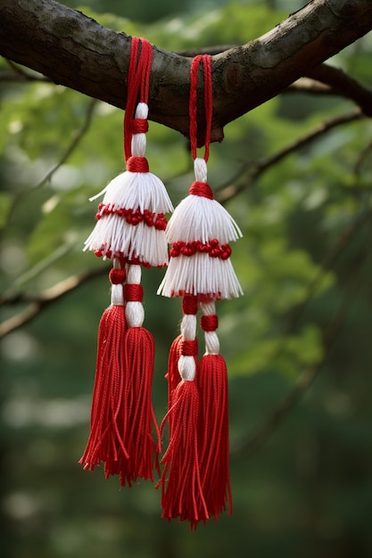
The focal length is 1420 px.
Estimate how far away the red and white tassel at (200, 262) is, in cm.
78.6
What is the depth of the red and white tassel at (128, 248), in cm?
77.0
